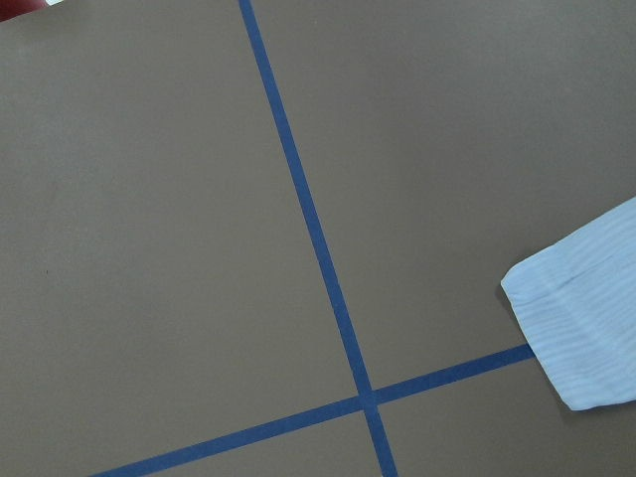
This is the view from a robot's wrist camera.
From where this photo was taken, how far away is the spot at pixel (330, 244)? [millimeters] Its depth is about 341 mm.
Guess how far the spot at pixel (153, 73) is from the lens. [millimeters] Roughly 384 mm.
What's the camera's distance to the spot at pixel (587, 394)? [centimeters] Looks like 30 cm.
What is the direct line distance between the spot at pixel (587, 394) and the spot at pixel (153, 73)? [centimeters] I get 40 cm.
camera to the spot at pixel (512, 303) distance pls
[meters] Around 0.32 m.
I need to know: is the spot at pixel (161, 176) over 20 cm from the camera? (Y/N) Y
